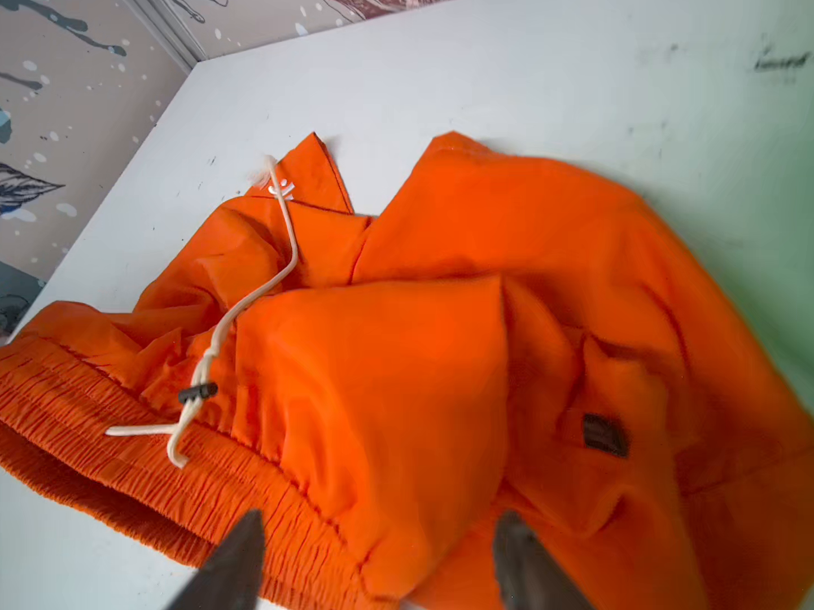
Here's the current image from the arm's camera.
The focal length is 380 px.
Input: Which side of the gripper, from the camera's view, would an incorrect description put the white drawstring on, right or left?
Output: right
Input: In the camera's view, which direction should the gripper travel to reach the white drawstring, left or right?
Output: left
